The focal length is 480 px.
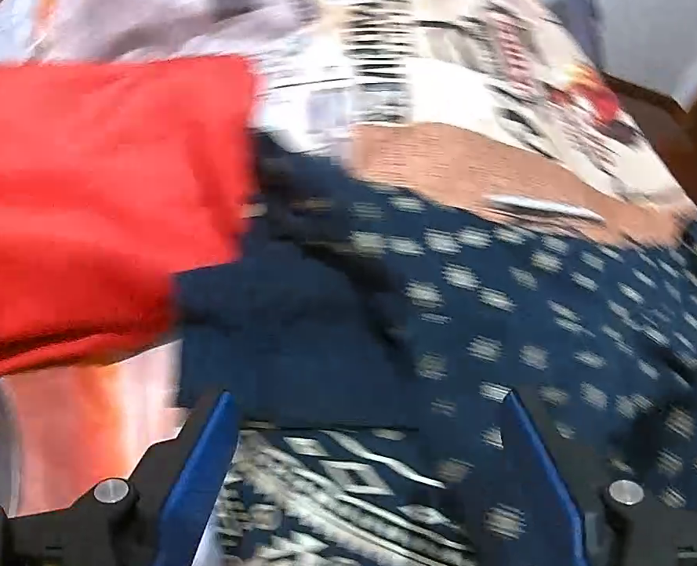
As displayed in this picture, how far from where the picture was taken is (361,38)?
0.489 meters

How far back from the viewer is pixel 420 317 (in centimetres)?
23.4

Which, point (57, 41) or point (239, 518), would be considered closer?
point (239, 518)

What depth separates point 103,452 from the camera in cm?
22.5

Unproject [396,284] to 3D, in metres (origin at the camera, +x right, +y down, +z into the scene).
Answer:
(0.023, 0.001, 0.234)

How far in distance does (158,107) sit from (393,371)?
23.1 centimetres

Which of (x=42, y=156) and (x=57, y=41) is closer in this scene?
(x=42, y=156)

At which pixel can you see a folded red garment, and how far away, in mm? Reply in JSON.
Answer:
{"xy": [79, 207], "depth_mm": 244}

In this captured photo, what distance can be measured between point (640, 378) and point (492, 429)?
3.89 inches

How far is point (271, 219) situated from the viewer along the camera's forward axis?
0.246 meters

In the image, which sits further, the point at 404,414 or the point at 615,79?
the point at 615,79

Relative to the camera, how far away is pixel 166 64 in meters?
0.318

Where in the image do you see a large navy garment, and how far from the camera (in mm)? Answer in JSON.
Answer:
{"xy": [526, 332], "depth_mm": 238}

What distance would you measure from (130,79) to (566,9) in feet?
5.034

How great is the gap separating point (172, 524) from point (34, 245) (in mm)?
211

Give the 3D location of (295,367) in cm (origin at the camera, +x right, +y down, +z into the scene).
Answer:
(-2.5, 4.1, 23.0)

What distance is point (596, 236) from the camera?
35.4cm

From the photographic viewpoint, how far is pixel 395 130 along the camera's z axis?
0.357 metres

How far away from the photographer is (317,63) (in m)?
0.401
